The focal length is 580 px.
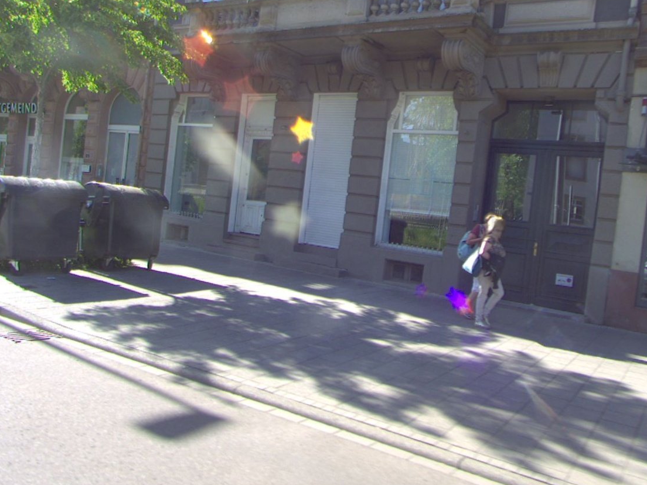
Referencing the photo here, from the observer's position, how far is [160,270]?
10.8m

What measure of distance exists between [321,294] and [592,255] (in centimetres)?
464

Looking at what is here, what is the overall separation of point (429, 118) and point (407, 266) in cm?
298

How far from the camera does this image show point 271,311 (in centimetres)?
813

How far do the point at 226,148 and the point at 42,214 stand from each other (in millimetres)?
6016

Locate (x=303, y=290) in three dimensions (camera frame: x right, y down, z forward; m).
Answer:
(-0.33, 0.81, 10.15)

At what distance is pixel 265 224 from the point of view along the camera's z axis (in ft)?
44.6

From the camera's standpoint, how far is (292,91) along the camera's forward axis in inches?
510

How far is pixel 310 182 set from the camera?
523 inches

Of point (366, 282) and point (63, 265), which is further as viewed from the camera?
point (366, 282)

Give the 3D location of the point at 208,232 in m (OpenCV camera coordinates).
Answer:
(-2.86, -0.25, 14.67)

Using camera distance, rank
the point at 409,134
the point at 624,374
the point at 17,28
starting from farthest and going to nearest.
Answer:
the point at 409,134
the point at 17,28
the point at 624,374

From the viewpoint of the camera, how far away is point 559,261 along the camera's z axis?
416 inches

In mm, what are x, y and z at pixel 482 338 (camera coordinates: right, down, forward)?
(2142, 1237, 7691)

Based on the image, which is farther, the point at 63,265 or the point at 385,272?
the point at 385,272

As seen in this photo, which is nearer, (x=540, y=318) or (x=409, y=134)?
(x=540, y=318)

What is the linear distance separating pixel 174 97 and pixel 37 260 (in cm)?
766

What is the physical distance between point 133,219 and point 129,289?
183 centimetres

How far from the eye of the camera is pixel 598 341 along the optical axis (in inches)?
318

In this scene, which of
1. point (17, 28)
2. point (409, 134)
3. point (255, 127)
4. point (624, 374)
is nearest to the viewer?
point (624, 374)

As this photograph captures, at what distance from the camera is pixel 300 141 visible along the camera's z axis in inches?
515

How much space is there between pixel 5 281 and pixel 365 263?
6.45m

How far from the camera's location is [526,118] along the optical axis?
13.3 m
